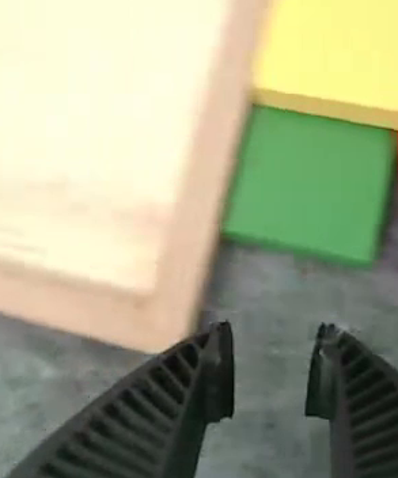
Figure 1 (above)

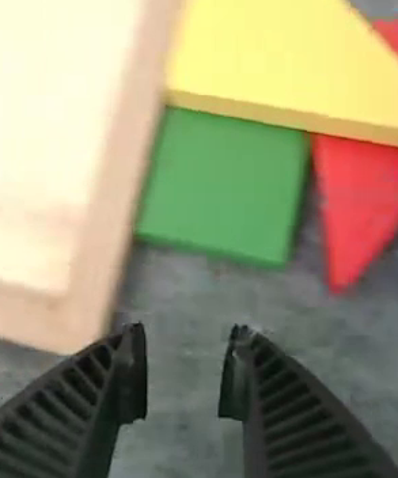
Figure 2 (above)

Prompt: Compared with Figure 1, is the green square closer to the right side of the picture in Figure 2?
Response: no

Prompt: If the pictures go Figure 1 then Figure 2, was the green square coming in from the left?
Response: no

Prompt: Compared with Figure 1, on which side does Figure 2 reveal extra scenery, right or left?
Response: right

